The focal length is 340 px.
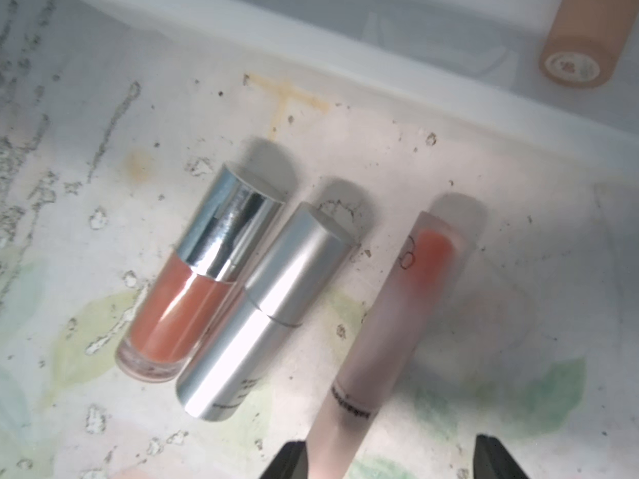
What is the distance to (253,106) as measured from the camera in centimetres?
13.9

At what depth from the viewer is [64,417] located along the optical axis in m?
0.17

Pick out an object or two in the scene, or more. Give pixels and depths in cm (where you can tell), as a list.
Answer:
- silver lipstick [259, 311]: 11.6 cm
- slim pink lipstick [385, 332]
- orange lip gloss [183, 300]: 12.4 cm

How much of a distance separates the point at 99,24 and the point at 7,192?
0.247ft

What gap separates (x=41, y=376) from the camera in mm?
170

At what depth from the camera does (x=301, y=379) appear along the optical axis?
13.6cm

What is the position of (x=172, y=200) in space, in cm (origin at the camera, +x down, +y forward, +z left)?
(-1.4, 15.0, 5.6)

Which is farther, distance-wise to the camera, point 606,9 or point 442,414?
point 442,414

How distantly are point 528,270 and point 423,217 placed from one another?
4.2 centimetres

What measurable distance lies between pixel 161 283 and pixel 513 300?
122 millimetres

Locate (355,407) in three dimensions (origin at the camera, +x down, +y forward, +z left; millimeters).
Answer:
(53, 113, -13)

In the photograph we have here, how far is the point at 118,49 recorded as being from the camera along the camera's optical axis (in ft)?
0.51

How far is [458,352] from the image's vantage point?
11.9 cm

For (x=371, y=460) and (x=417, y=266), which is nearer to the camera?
(x=417, y=266)

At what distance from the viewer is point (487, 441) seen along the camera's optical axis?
0.08m

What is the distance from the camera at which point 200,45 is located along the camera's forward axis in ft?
0.47

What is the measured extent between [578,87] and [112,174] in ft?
0.58
